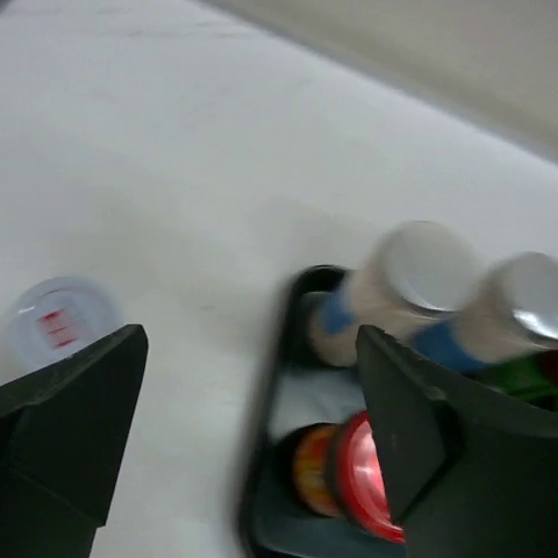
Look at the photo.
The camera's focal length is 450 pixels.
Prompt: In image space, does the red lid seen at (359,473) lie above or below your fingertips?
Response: below

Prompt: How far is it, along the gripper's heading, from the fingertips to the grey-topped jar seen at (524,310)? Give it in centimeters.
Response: 7.4 cm

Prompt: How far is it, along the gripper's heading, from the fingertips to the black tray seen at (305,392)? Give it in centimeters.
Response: 8.5 cm

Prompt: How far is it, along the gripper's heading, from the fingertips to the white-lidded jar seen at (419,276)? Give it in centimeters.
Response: 8.4 cm

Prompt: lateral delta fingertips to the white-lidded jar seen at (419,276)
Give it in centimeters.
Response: right: 9.2 cm

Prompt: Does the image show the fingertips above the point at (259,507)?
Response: yep

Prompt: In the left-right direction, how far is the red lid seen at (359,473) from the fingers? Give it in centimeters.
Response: right: 5.1 cm

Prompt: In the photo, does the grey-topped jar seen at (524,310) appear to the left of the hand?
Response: nope

